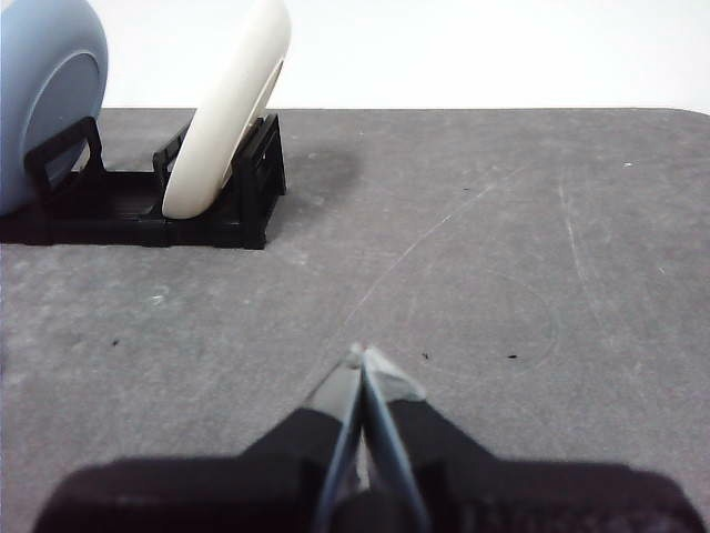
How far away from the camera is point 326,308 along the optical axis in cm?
34.7

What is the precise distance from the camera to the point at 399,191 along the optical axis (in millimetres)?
502

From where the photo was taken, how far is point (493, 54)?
0.697 meters

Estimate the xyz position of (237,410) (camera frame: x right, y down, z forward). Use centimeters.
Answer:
(-6.8, 7.9, 27.2)

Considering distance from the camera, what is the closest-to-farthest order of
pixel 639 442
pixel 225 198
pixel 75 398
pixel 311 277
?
1. pixel 639 442
2. pixel 75 398
3. pixel 311 277
4. pixel 225 198

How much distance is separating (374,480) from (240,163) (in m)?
0.307

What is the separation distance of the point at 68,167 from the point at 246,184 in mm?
197

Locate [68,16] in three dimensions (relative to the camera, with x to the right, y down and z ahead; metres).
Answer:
(-0.220, -0.186, 0.373)

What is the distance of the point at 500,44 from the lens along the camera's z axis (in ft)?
2.261

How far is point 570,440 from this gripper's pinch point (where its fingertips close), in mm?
172

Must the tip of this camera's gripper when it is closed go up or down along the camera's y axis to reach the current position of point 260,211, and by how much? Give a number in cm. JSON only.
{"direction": "up", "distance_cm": 7.0}

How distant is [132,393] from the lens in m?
0.284

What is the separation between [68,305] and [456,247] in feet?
0.958

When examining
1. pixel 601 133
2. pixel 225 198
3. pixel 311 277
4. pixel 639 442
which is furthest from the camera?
pixel 601 133

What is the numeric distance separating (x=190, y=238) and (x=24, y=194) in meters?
0.136

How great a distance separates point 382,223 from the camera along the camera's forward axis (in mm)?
449

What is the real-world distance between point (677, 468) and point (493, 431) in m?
0.086

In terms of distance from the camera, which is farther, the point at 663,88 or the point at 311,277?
the point at 663,88

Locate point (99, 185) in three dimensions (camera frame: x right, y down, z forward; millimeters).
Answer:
(-258, -77, 491)

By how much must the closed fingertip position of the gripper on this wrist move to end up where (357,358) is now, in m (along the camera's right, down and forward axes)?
(-0.001, -0.003, -0.008)

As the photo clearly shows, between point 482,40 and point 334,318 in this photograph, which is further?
point 482,40

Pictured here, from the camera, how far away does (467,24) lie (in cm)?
67.9

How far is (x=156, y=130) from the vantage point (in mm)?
669

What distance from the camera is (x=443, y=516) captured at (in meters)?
0.059

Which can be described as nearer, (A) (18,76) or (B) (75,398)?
(B) (75,398)

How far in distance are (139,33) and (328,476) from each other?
31.21 inches

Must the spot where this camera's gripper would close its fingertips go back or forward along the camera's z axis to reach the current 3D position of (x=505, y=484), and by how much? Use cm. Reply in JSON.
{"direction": "back", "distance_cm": 7.9}
